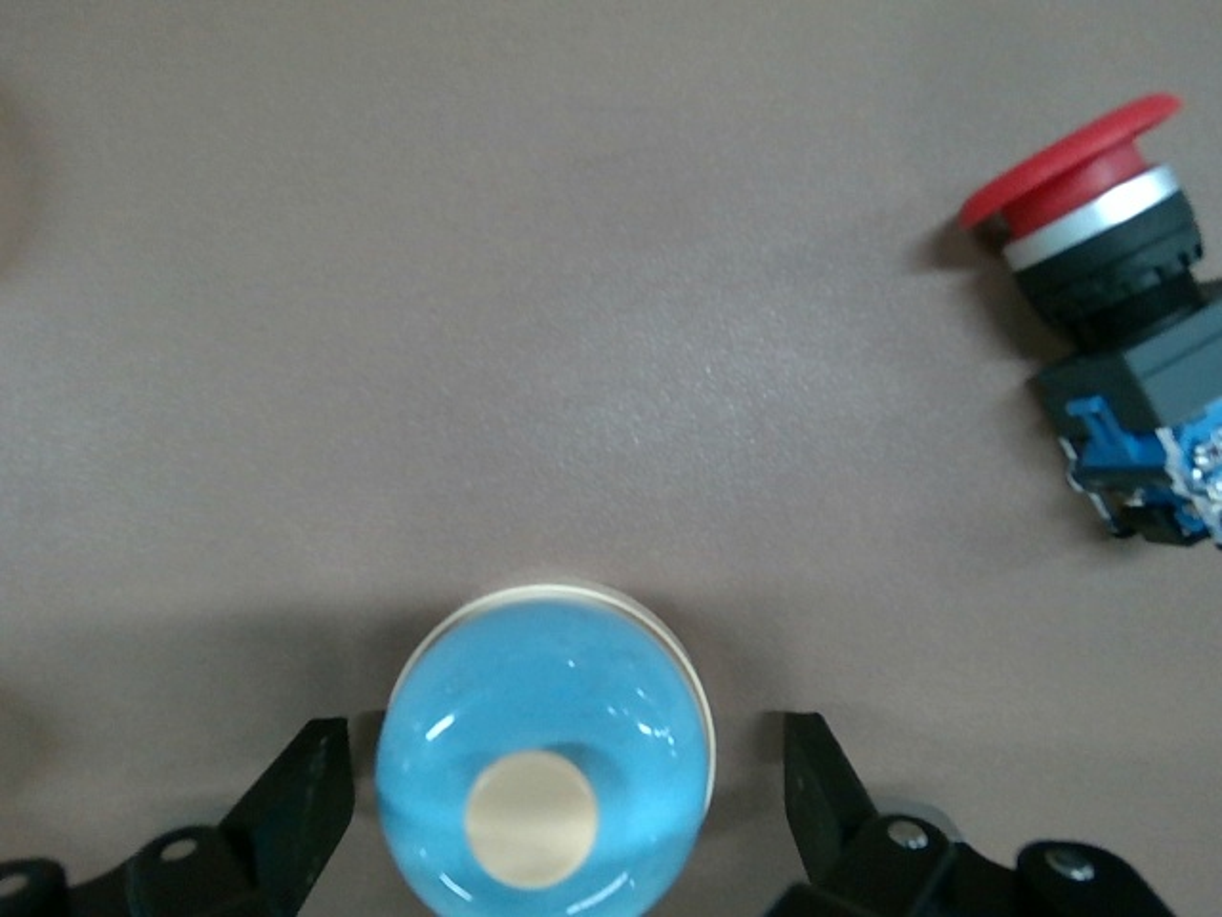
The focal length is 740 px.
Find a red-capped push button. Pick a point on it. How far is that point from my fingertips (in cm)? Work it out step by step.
Where the fingertips would meet: pixel (566, 730), depth ≈ 16.4 cm
Red-capped push button: pixel (1096, 157), depth ≈ 12.7 cm
Ahead = object depth - fingertip depth = 12.7 - 16.4 = -3.7 cm
Right of the fingertips ≈ 9.5 cm
Down from the fingertips ≈ -11.3 cm
Total distance = √(ahead² + right² + down²) = √((-3.7)² + 9.5² + (-11.3)²) = 15.2 cm
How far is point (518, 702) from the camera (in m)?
0.123
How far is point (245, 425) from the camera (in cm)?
15.3
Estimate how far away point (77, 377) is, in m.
0.153
